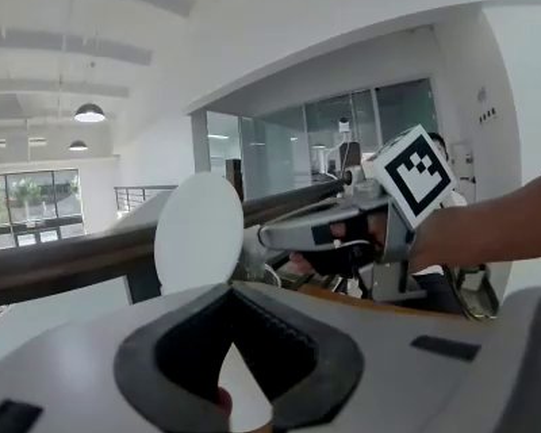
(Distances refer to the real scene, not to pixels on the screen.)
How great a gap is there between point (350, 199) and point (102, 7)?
398.7 cm

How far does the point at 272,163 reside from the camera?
15.113 feet

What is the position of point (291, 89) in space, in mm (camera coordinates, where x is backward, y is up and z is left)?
(-3519, 2421, -500)

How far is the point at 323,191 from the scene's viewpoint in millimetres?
996

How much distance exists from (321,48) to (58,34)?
14.084ft

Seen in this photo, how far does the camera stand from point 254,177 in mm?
4581

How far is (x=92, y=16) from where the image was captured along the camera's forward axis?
4.519 feet

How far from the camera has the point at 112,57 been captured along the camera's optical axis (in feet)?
7.63

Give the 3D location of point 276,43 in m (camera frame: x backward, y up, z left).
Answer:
(-1.557, 1.645, -0.139)

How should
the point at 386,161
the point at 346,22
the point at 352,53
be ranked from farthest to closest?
the point at 352,53 → the point at 346,22 → the point at 386,161

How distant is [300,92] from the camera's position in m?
3.45

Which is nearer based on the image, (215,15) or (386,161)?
(386,161)

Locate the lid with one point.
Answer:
(198,236)

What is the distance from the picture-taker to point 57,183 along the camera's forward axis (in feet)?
12.49

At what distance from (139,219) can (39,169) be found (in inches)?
213.00

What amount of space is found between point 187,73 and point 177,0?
1243 millimetres

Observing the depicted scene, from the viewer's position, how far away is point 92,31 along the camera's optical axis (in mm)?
1661

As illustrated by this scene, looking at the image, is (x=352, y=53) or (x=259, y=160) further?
(x=259, y=160)
